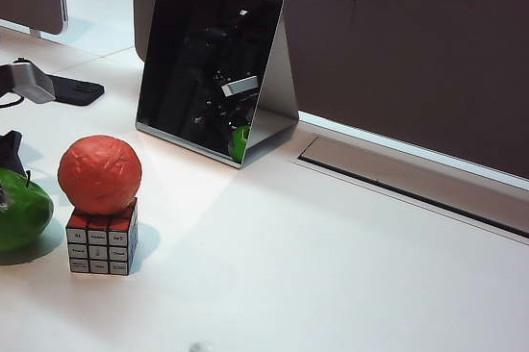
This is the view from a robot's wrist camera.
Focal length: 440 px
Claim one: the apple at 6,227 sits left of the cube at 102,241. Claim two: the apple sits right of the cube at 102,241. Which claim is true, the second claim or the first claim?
The first claim.
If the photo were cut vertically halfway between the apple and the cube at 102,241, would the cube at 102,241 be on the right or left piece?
Right.
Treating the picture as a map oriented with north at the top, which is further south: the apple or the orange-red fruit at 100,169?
The apple.
